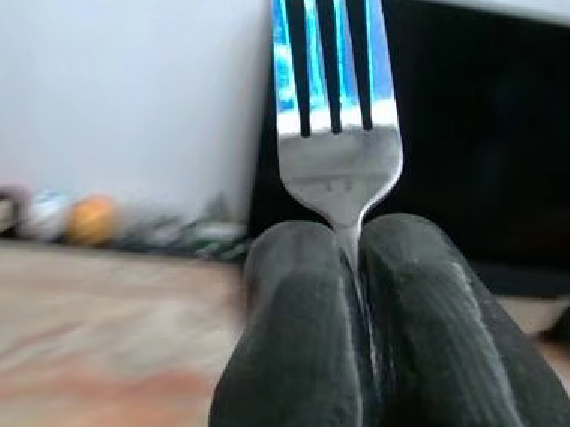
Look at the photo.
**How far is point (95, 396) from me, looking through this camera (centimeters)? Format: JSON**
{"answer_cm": 44.8}

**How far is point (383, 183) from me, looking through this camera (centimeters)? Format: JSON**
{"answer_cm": 11.1}

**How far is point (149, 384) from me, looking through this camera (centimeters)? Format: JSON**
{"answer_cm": 47.7}

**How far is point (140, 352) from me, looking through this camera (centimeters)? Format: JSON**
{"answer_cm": 53.3}

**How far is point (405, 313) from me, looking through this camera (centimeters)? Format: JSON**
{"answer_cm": 6.8}

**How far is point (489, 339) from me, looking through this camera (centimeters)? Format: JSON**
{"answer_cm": 6.4}

